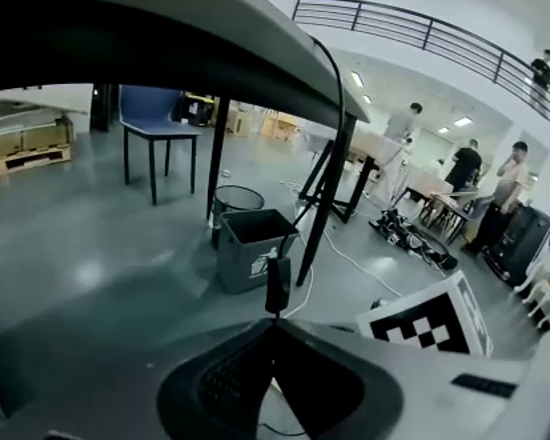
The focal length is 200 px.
1. I'd like the distance from the camera to the point at (x=392, y=274).
a: 228 centimeters
b: 123 centimeters
c: 66 centimeters
b
2. I'm checking: the point at (x=282, y=162) further than 390 centimeters from the camera?
a: No
b: Yes
a
3. Between the point at (x=103, y=128) and the point at (x=155, y=302), which is nearer the lens?
a: the point at (x=155, y=302)
b: the point at (x=103, y=128)
a
4. what is distance of the point at (x=133, y=350) to the camera
a: 46 centimeters
b: 73 centimeters
a
5. Assess if the point at (x=127, y=336) is at a larger distance from the camera than the point at (x=212, y=180).
a: Yes
b: No
b
6. how far is the point at (x=392, y=274) from the point at (x=103, y=128) in real life
a: 558 centimeters
b: 353 centimeters
b
